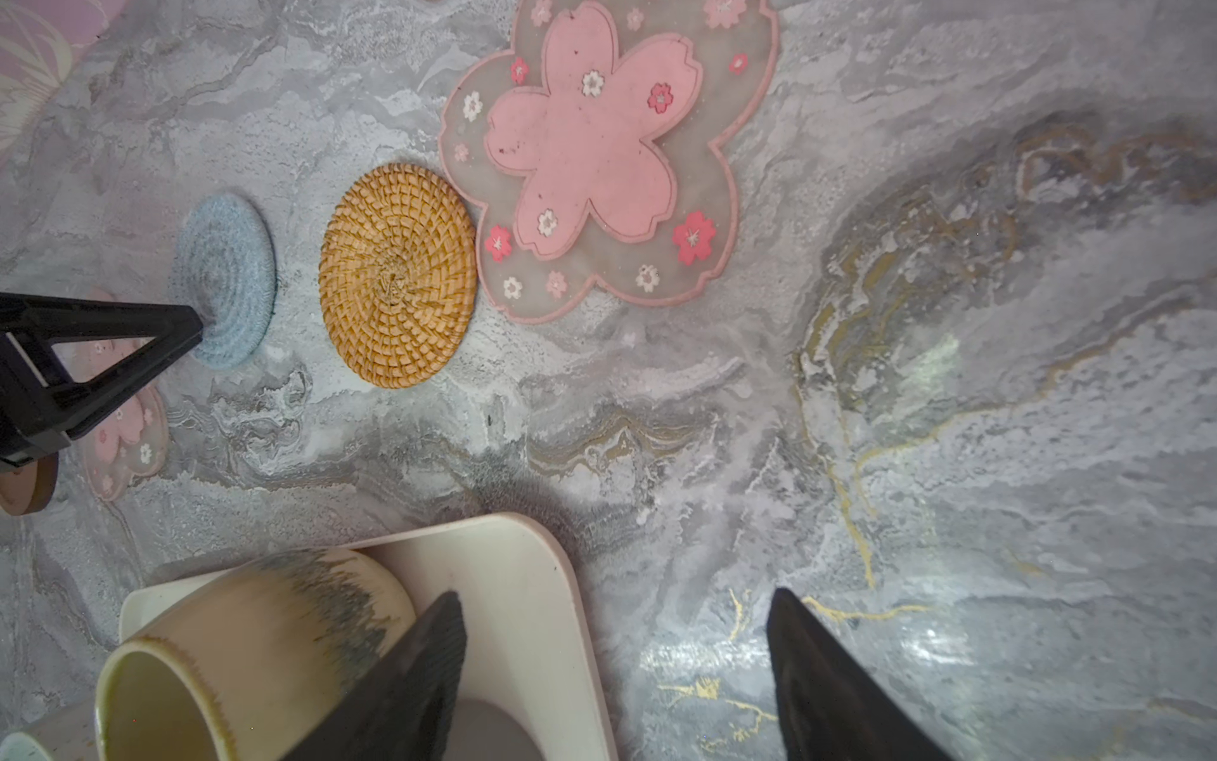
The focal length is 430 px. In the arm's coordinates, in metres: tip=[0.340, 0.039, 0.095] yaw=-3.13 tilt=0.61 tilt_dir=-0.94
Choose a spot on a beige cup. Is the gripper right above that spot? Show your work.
Beige cup: at (225, 680)
Going straight down, the gripper lands at: (685, 509)
Error right in the image ~ -0.138 m
Error up in the image ~ -0.044 m
Image right, in the arm's axes = (cos(yaw), sin(yaw)) = (cos(-3.13), sin(-3.13)) = (-1.000, -0.012)
Image up, in the arm's axes = (-sin(yaw), cos(yaw)) = (0.012, -1.000)
Move = error right * image right + error up * image up = -0.138 * (-1.000, -0.012) + (-0.044) * (0.012, -1.000) = (0.137, 0.046) m
Target = tip + move = (0.340, 0.039) + (0.137, 0.046) = (0.477, 0.085) m
Length of the move = sqrt(0.137**2 + 0.046**2) = 0.145 m
Lined up (within 0.02 m)? 0.145 >= 0.02, so no
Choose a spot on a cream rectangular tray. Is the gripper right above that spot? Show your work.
Cream rectangular tray: at (496, 559)
Going straight down, the gripper lands at: (685, 509)
Error right in the image ~ -0.089 m
Error up in the image ~ -0.029 m
Image right, in the arm's axes = (cos(yaw), sin(yaw)) = (cos(-3.13), sin(-3.13)) = (-1.000, -0.012)
Image up, in the arm's axes = (-sin(yaw), cos(yaw)) = (0.012, -1.000)
Move = error right * image right + error up * image up = -0.089 * (-1.000, -0.012) + (-0.029) * (0.012, -1.000) = (0.089, 0.030) m
Target = tip + move = (0.340, 0.039) + (0.089, 0.030) = (0.429, 0.069) m
Length of the move = sqrt(0.089**2 + 0.030**2) = 0.094 m
Lined up (within 0.02 m)? 0.094 >= 0.02, so no
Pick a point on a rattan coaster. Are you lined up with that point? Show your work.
Rattan coaster: at (399, 267)
Going straight down, the gripper lands at: (685, 509)
Error right in the image ~ -0.145 m
Error up in the image ~ 0.104 m
Image right, in the arm's axes = (cos(yaw), sin(yaw)) = (cos(-3.13), sin(-3.13)) = (-1.000, -0.012)
Image up, in the arm's axes = (-sin(yaw), cos(yaw)) = (0.012, -1.000)
Move = error right * image right + error up * image up = -0.145 * (-1.000, -0.012) + 0.104 * (0.012, -1.000) = (0.146, -0.102) m
Target = tip + move = (0.340, 0.039) + (0.146, -0.102) = (0.486, -0.063) m
Length of the move = sqrt(0.146**2 + (-0.102)**2) = 0.178 m
Lined up (within 0.02 m)? 0.178 >= 0.02, so no
